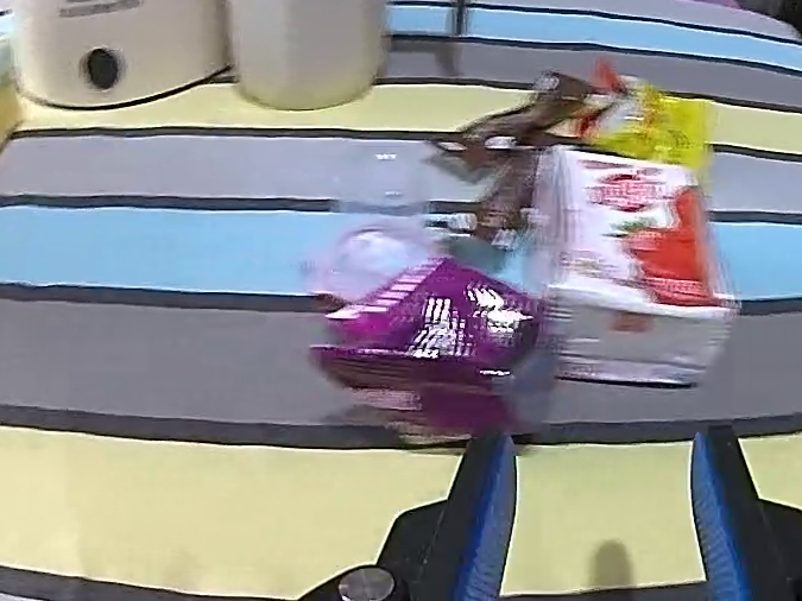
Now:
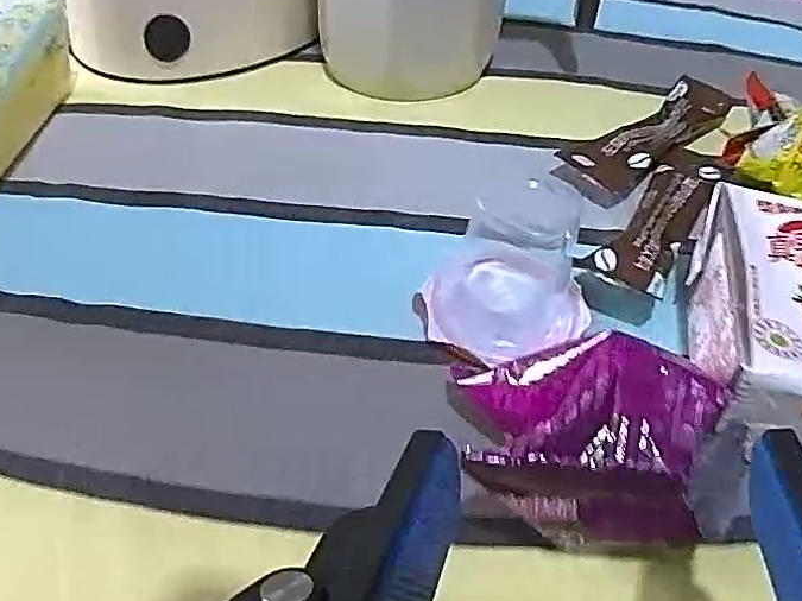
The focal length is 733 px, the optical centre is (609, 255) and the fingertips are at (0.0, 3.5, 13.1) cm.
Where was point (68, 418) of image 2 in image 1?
[25, 373]
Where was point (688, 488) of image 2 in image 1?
[498, 379]
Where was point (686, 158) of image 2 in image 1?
[544, 139]
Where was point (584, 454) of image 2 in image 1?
[409, 348]
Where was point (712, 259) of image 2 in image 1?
[547, 212]
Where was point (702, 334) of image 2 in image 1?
[539, 272]
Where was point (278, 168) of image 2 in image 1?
[197, 170]
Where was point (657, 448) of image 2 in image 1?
[469, 342]
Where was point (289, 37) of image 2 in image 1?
[206, 63]
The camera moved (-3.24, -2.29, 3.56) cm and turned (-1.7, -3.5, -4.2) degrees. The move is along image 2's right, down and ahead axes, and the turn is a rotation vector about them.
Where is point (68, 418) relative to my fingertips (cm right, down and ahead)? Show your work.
Same point in image 1: (25, 373)
Lens distortion: too large to triangulate
Depth by eye ≈ 14.4 cm
Right of the camera ≈ -13.6 cm
Down from the camera ≈ 4.1 cm
From the fingertips = (right, down, depth) - fingertips = (-13.6, 4.1, 14.4) - (0.0, 3.5, 13.1) = (-13.6, 0.6, 1.3) cm
Between the fingers? no
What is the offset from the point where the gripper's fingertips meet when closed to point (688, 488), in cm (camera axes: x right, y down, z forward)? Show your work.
Same point in image 1: (498, 379)
Lens distortion: small
With the camera's turn undone = (498, 379) rotated by (1.7, 3.5, 4.2) degrees = (536, 349)
Shift in x = 536 - 688 = -152 px
Pixels from centre = 536 - 609 = -73 px
Depth = (focal length * move right - pixels from centre * move ahead) / shift = (733 * (-3.24) - (-73) * 3.56) / (-152) = (-2374.92 - (-259.88)) / (-152) = -2115.04 / (-152) = 13.9 cm
Right of the camera ≈ 1.6 cm
Down from the camera ≈ 4.6 cm
From the fingertips = (right, down, depth) - fingertips = (1.6, 4.6, 13.9) - (0.0, 3.5, 13.1) = (1.6, 1.1, 0.8) cm
Between the fingers? maybe
